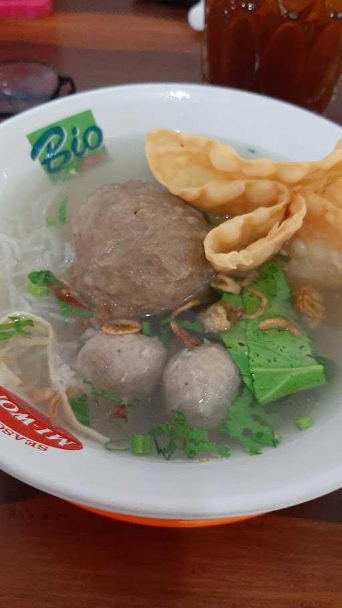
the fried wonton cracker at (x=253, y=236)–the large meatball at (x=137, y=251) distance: 60 mm.
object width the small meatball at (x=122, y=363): 38 mm.
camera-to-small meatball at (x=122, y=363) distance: 308 mm.
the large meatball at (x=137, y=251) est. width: 68 mm.
